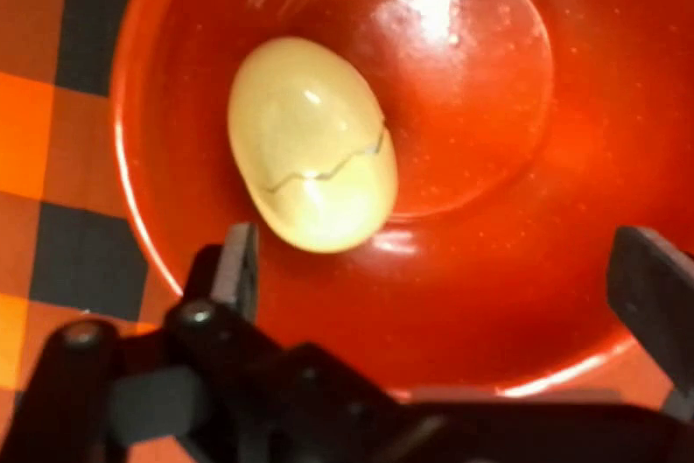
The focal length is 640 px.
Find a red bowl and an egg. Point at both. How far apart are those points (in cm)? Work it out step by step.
Red bowl: pixel (641, 122), depth ≈ 19.0 cm
Egg: pixel (314, 144), depth ≈ 17.0 cm
Offset in the image plane ≈ 9.7 cm
Depth offset = 19.0 - 17.0 = 2.0 cm
Distance = √(offset in the image plane² + depth offset²) = √(9.7² + 2.0²) = 9.9 cm
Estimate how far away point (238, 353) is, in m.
0.105
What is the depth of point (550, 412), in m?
0.095
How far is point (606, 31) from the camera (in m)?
0.189
